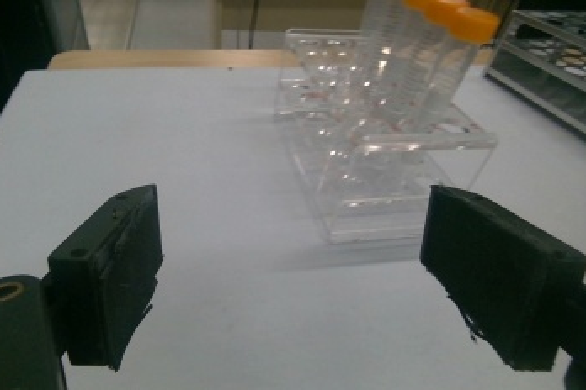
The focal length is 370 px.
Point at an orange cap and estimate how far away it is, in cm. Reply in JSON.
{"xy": [474, 26], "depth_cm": 17.8}
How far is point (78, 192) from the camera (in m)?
0.237
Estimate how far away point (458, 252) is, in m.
0.086
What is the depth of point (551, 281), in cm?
6.5
